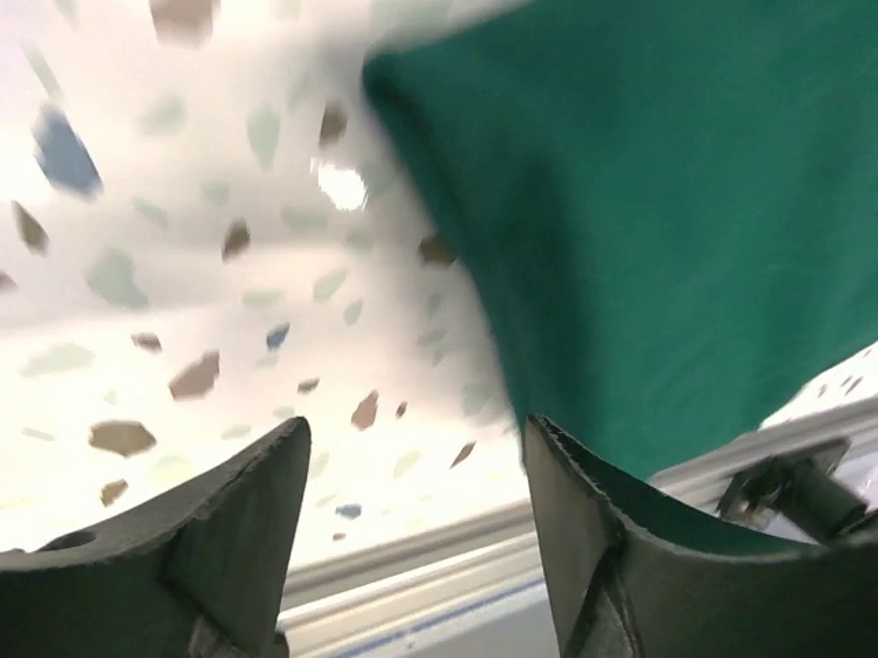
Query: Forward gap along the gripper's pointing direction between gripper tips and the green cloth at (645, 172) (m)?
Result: 0.056 m
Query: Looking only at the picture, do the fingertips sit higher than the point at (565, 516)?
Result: Yes
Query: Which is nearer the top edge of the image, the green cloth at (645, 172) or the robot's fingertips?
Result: The green cloth at (645, 172)
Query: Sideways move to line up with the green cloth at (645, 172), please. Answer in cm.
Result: Right 6.6 cm
